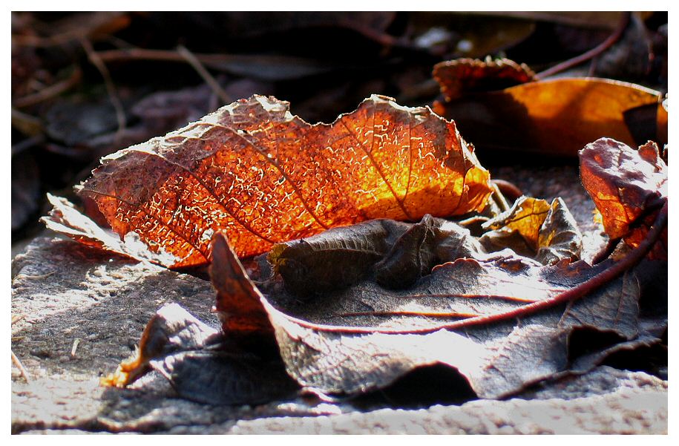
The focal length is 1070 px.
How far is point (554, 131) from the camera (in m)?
0.280
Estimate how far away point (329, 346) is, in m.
0.180
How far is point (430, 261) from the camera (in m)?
0.207
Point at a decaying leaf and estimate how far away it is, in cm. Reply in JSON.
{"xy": [411, 312], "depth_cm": 19.1}
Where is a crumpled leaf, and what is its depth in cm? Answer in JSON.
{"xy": [421, 318], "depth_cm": 19.0}
